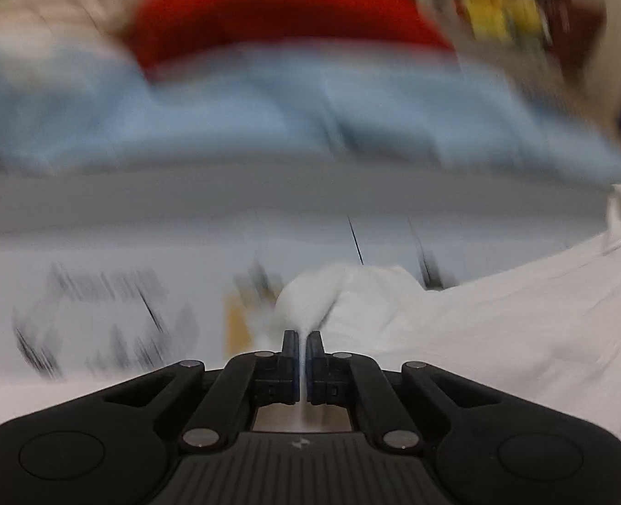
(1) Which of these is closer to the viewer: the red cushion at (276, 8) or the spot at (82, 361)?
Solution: Of the red cushion at (276, 8) and the spot at (82, 361), the camera is closer to the spot at (82, 361).
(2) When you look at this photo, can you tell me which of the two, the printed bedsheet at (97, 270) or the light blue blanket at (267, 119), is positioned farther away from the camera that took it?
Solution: In this photo, of the printed bedsheet at (97, 270) and the light blue blanket at (267, 119), the more distant one is the light blue blanket.
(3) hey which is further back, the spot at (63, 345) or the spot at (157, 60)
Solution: Ranking the spot at (63, 345) and the spot at (157, 60) by depth, the farther comes out as the spot at (157, 60).
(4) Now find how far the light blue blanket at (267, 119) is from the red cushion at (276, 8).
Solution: The straight-line distance between the red cushion at (276, 8) and the light blue blanket at (267, 119) is 17.4 centimeters.
